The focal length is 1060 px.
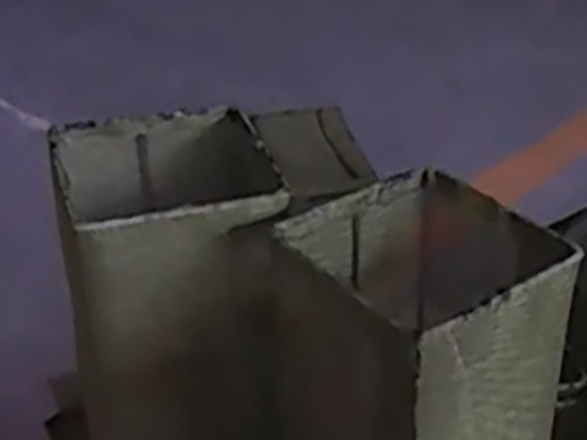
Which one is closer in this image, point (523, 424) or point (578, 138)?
point (523, 424)

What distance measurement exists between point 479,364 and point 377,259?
154mm

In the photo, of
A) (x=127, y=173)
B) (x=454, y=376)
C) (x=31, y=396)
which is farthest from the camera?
(x=31, y=396)

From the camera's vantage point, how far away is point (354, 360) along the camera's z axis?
65.6 centimetres

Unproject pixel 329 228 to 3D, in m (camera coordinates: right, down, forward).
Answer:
(0.023, 0.006, 0.698)

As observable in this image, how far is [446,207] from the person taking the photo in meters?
0.714

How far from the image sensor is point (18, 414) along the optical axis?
136.4cm

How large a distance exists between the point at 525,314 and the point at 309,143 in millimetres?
993

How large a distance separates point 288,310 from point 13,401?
78.0 centimetres

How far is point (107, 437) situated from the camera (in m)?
0.830

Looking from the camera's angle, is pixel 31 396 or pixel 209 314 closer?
pixel 209 314

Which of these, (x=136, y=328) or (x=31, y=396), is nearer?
(x=136, y=328)

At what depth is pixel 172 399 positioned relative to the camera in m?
0.811

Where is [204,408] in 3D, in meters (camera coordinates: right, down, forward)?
(-0.067, 0.142, 0.811)

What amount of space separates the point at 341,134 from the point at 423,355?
107.4cm

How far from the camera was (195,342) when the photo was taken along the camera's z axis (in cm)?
78.0

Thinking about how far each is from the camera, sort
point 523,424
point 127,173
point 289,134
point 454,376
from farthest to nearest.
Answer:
1. point 289,134
2. point 127,173
3. point 523,424
4. point 454,376

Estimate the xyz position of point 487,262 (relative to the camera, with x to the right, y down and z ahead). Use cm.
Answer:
(12.7, 2.8, 68.5)

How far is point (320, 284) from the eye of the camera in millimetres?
638

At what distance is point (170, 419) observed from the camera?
819 mm

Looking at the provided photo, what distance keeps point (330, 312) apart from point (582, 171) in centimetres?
120.2

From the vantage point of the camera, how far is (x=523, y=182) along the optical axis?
1774mm

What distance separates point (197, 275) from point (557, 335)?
0.247 metres
